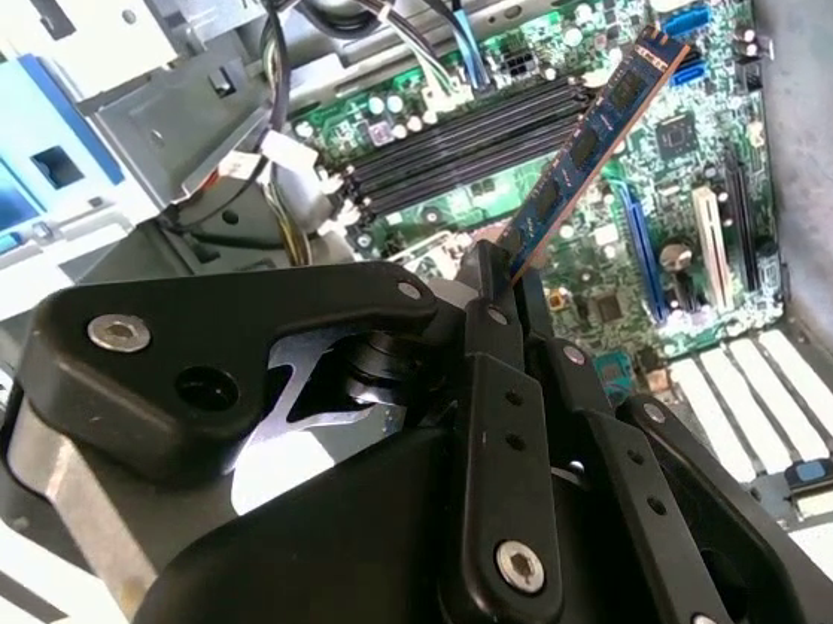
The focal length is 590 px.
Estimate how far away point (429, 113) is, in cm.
30.6
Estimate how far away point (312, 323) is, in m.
0.092
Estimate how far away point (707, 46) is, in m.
0.302
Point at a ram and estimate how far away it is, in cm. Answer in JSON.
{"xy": [596, 131], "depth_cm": 14.1}
